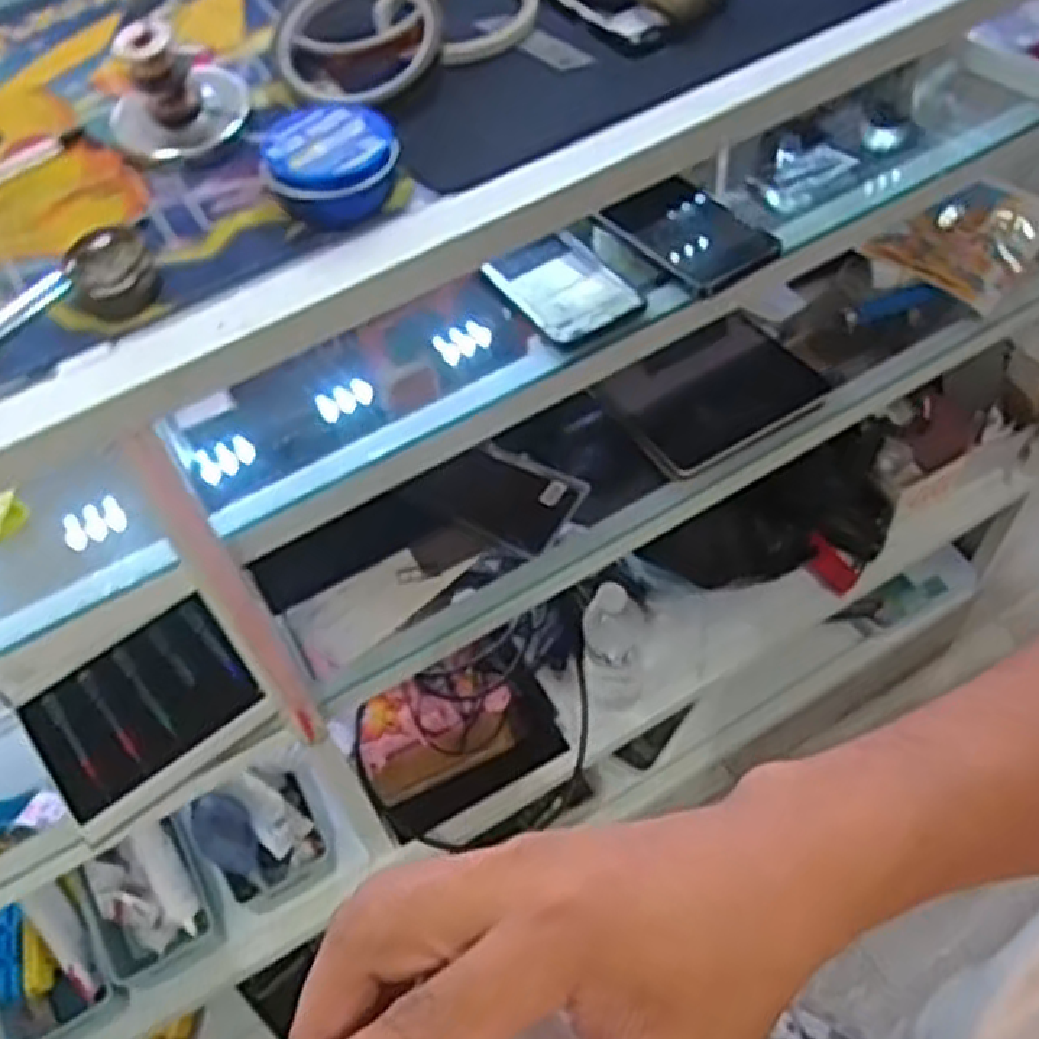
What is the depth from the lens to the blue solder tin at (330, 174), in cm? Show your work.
Edges: (259, 155), (400, 155)
True span across the view ≈ 6.8 cm
Apparent span = 400 - 259 = 141 px
Focal length ≈ 1080 px
Depth = focal length × true span / apparent span = 1080 × 6.8 / 141 = 52.1 cm
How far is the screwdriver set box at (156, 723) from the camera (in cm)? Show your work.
Edges: (46, 770), (232, 645)
True span across the view ≈ 18.2 cm
Apparent span = √((232 - 46)² + (770 - 645)²) = 224 px
Depth = focal length × true span / apparent span = 1080 × 18.2 / 224 = 87.8 cm
